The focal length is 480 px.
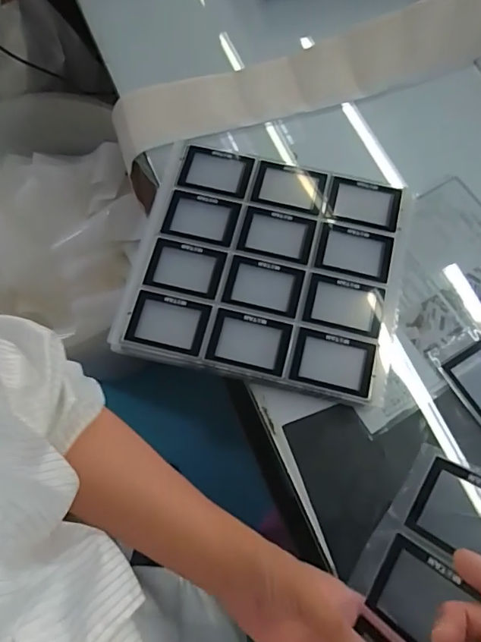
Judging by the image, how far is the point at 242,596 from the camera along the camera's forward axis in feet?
1.178

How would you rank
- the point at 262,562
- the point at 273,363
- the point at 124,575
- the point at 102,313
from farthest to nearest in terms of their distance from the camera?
the point at 102,313 → the point at 273,363 → the point at 262,562 → the point at 124,575

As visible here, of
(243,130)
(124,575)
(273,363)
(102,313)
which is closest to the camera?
(124,575)

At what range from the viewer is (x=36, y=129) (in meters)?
0.973

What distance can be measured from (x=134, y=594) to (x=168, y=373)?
1.054 meters

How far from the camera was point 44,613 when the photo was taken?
0.662ft

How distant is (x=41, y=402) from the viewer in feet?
1.038

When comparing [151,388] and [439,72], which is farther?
[151,388]

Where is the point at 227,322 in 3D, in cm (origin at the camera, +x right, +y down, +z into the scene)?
(-1.5, 0.2, 53.3)

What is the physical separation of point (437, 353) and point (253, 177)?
0.306m

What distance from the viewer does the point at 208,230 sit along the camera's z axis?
0.562 meters

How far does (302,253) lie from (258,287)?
0.067 meters

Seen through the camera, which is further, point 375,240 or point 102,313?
point 102,313

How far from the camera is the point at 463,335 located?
0.565 meters

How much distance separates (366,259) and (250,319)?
15.3 cm

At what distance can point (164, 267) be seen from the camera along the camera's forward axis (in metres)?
0.552

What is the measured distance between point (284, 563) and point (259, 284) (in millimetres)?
291

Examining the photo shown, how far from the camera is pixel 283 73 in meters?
0.687

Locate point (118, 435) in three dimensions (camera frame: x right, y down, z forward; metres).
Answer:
(-0.101, 0.096, 0.396)

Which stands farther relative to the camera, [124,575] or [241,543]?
[241,543]

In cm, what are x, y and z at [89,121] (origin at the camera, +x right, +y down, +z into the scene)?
(-29.8, -39.2, 93.7)

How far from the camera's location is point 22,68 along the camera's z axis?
35.25 inches

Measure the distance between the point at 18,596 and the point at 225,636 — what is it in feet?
1.420
